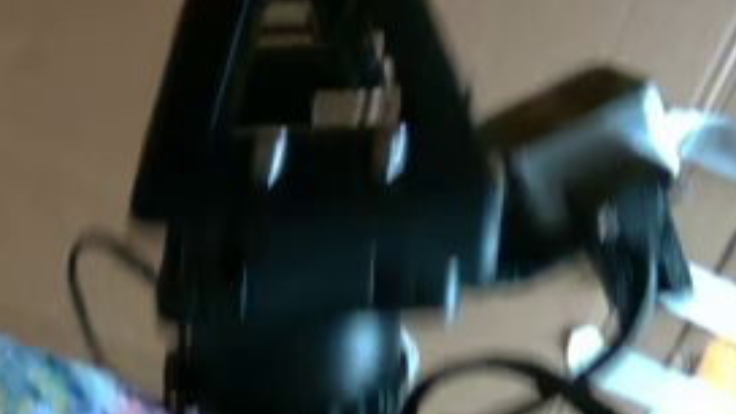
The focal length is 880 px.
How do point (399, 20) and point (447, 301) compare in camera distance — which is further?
point (447, 301)

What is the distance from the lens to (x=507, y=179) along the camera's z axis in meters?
0.222

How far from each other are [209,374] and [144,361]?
2.668 feet

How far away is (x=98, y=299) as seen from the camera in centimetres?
96.9

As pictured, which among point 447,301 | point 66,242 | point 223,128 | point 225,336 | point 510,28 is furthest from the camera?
point 66,242

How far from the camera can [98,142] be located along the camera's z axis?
2.999 feet

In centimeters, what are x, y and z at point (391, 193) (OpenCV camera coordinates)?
(0.4, -0.2, 16.3)

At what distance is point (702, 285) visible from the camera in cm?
93.3

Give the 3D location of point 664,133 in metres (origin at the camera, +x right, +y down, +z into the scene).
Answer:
(0.073, -0.017, 0.226)

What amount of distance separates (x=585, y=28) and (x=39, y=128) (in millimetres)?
554

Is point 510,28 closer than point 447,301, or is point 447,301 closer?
point 447,301

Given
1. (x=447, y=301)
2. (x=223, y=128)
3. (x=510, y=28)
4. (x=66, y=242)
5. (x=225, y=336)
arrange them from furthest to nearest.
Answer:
(x=66, y=242) > (x=510, y=28) > (x=225, y=336) > (x=447, y=301) > (x=223, y=128)

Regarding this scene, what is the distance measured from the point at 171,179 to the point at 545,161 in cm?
10.2

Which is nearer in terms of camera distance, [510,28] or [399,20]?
[399,20]

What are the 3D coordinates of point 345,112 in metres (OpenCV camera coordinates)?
(-0.005, -0.018, 0.175)

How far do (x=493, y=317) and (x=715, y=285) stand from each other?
0.759 feet

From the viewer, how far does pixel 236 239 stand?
0.162 metres

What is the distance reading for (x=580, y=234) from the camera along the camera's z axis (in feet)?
0.731

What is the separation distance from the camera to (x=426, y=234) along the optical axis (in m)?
0.166

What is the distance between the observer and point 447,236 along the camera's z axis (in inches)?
6.58

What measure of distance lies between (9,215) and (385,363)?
2.709 ft

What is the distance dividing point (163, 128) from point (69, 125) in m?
0.808

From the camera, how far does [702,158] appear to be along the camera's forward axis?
0.890 m
